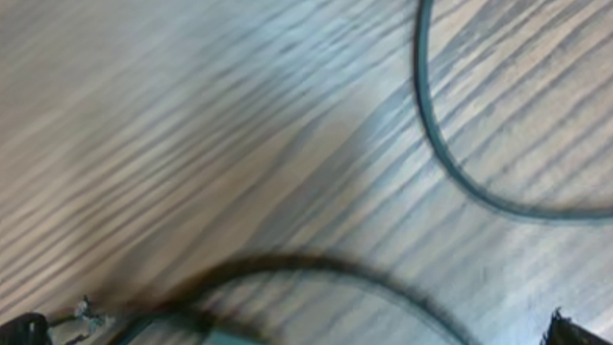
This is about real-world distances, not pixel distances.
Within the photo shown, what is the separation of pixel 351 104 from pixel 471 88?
1.65 inches

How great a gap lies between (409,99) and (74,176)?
0.398ft

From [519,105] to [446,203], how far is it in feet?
0.140

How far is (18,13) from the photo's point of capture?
0.571 ft

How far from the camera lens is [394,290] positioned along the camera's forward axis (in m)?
0.185

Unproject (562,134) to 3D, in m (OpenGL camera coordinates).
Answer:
(0.090, 0.014, -0.180)

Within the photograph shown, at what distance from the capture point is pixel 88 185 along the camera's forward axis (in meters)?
0.180

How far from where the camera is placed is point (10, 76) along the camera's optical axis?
17.6 centimetres

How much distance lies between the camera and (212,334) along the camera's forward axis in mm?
186

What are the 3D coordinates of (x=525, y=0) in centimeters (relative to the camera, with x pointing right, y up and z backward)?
(7.6, 5.9, -17.5)

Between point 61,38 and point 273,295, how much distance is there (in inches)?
4.60

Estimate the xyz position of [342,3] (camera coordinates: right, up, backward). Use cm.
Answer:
(1.2, 5.8, -17.4)

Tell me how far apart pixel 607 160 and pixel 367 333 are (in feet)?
0.347

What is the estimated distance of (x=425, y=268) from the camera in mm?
184

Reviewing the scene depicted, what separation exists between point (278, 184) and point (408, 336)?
7.3 cm

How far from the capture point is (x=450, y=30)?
0.176 metres

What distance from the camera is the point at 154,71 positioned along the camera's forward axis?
17.6 cm

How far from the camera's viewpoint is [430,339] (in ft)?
0.613
